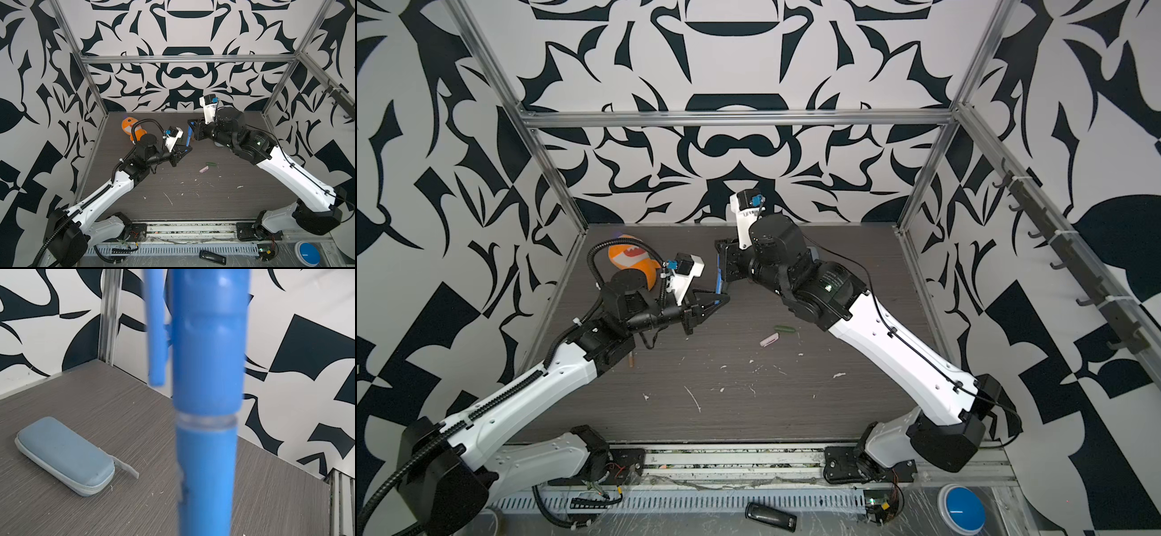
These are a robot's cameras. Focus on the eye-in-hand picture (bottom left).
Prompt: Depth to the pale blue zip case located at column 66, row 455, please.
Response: about 45.3 cm

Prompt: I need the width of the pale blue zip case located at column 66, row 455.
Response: about 8.0 cm

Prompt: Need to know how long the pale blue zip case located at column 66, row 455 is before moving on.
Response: about 17.9 cm

